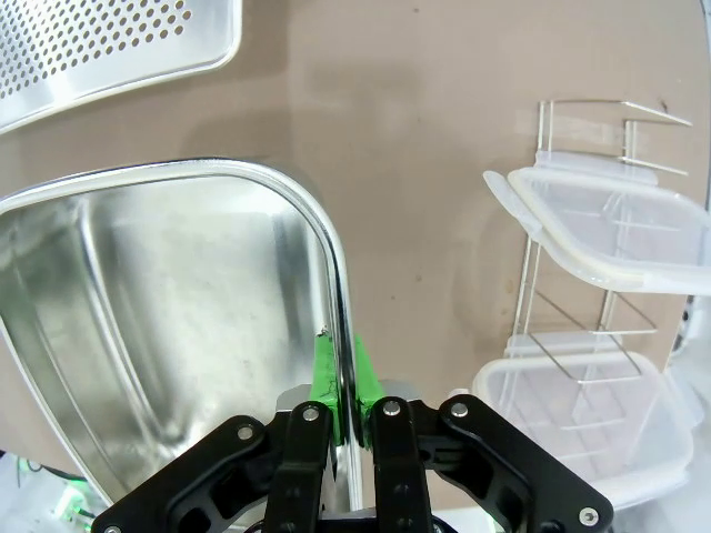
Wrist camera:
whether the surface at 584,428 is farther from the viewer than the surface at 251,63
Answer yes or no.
Yes
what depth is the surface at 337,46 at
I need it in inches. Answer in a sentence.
Looking through the camera, the surface at 337,46 is about 10.4 inches away.
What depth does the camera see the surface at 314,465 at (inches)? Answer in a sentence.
Relative to the camera, the surface at 314,465 sits at a depth of 3.3 inches.
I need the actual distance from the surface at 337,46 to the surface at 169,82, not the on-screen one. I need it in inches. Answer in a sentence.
Taking depth into account, the surface at 337,46 and the surface at 169,82 are 5.3 inches apart.
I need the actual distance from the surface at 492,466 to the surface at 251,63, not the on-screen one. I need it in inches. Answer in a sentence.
The actual distance between the surface at 492,466 and the surface at 251,63 is close to 11.6 inches.
